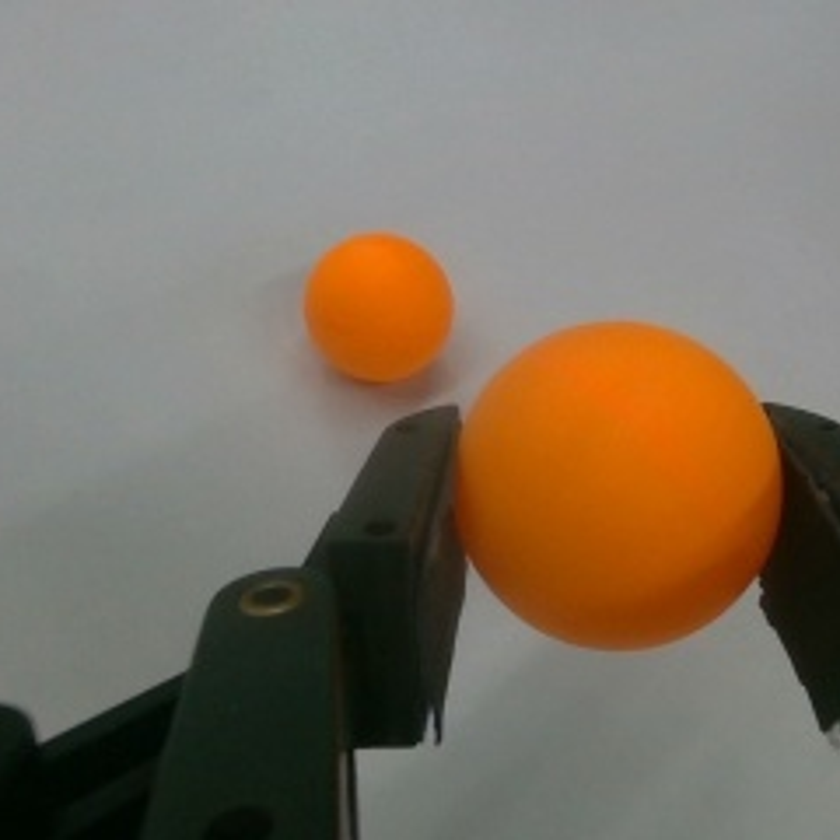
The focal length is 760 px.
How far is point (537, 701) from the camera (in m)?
0.182
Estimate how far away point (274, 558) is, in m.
0.185
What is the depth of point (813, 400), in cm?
25.7
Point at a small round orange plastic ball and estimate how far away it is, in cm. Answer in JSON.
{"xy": [621, 467], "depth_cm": 7.1}
